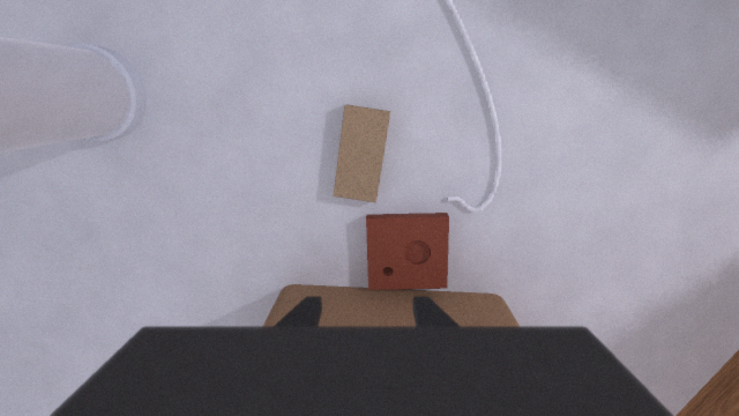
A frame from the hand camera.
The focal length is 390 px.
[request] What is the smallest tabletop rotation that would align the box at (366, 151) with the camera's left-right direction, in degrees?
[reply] roughly 82°
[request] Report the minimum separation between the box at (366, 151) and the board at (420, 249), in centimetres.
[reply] roughly 1.6 cm
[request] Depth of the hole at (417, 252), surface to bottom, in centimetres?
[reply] roughly 0.5 cm
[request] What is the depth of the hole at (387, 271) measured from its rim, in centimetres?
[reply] roughly 0.9 cm
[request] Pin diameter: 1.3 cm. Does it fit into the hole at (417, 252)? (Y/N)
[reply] Y
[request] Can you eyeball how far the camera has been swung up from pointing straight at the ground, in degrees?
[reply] roughly 16°
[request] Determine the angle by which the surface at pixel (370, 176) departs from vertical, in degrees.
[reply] roughly 90°
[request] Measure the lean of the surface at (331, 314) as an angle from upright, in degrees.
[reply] roughly 0°
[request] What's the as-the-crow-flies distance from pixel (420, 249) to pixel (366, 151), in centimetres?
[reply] roughly 11.9 cm
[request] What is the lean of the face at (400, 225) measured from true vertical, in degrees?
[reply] roughly 90°
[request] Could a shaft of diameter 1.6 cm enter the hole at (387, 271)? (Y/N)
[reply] N
